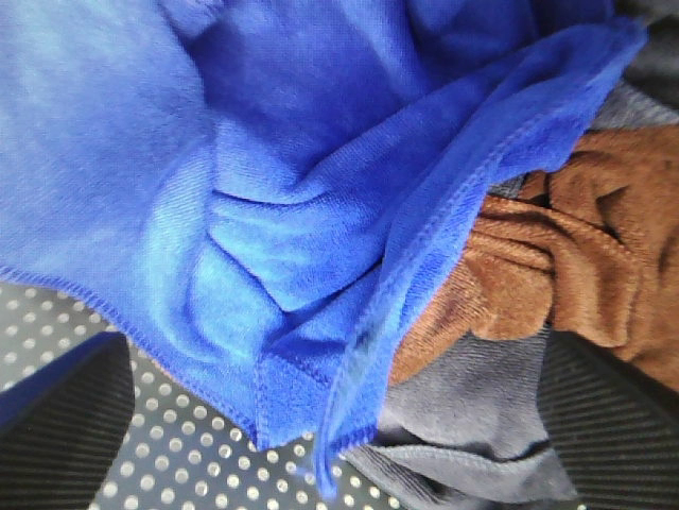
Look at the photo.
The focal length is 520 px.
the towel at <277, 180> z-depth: 7.2 inches
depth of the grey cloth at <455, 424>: 8.6 inches
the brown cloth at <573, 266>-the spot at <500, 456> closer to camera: the brown cloth at <573, 266>
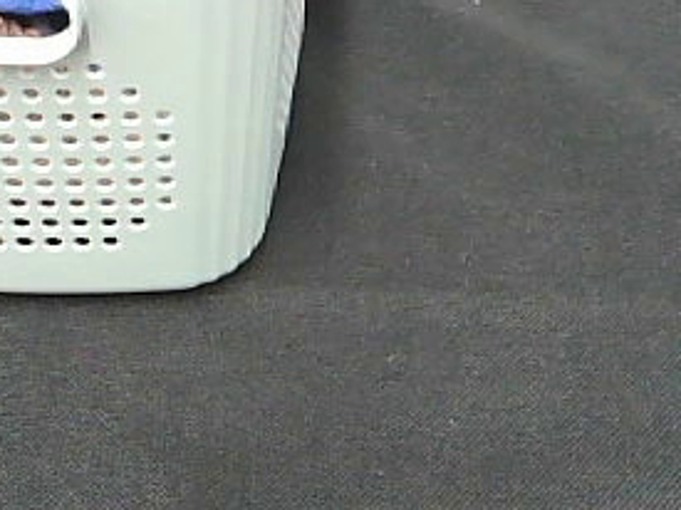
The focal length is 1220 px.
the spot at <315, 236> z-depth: 19.3 inches
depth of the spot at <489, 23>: 23.3 inches
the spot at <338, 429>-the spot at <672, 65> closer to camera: the spot at <338, 429>
